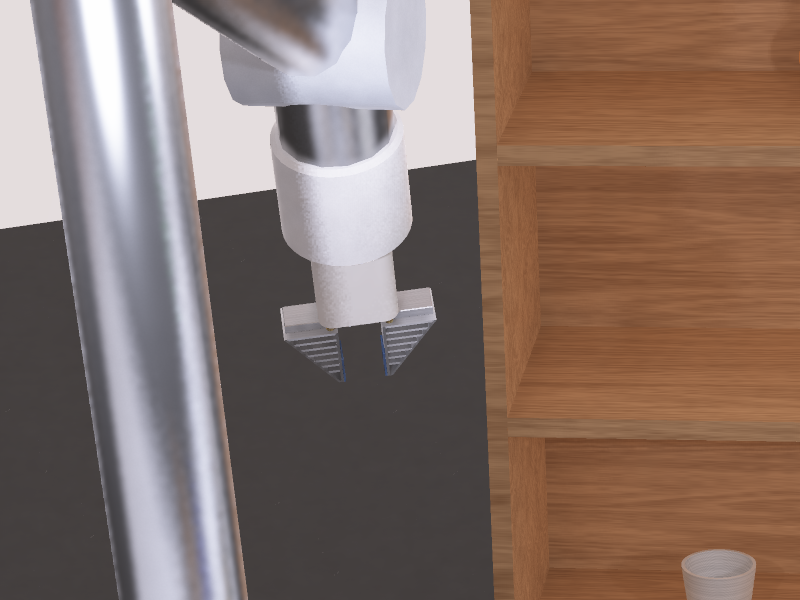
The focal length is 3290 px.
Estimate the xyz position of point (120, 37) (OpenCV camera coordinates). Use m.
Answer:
(-0.125, -0.117, 1.470)

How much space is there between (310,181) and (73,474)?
10.068 feet

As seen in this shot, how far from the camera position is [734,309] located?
3041 millimetres

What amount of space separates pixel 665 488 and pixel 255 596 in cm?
135.7

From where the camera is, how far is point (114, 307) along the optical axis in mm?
1532

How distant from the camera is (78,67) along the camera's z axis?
4.843 feet

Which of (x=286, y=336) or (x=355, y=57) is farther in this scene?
(x=286, y=336)

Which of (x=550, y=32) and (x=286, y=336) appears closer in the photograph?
(x=286, y=336)

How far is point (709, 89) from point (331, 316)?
109.1 cm

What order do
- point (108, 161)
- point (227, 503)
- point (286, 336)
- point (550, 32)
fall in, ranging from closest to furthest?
point (108, 161) → point (227, 503) → point (286, 336) → point (550, 32)

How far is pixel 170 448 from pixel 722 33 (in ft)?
4.85

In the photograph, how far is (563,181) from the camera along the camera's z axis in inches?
119.20

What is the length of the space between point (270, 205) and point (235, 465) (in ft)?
4.18

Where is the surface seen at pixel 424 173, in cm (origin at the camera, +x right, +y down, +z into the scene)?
(4.6, -23.7, 617.3)

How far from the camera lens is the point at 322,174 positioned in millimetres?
1793

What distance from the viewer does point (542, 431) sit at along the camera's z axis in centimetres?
285.6

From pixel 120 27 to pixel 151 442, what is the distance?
0.697 feet

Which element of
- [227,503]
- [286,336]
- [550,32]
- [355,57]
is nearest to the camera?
[227,503]

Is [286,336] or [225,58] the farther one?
[286,336]

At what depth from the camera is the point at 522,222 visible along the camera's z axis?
2.94m

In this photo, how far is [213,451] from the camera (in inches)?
62.27

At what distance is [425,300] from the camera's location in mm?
1906

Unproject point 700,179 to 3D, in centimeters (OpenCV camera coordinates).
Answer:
(27.5, -11.0, 300.5)
